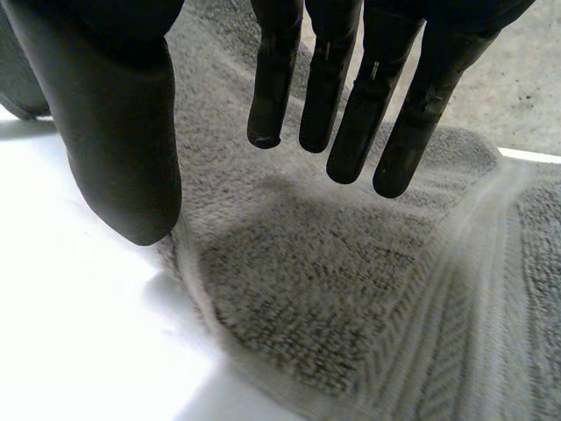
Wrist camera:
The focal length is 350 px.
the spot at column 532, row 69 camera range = 19.5 inches
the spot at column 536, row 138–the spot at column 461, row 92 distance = 5.1 inches
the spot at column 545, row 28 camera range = 18.8 inches
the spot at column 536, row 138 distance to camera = 20.4 inches
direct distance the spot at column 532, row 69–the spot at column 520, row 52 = 1.2 inches
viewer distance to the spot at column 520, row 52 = 19.6 inches
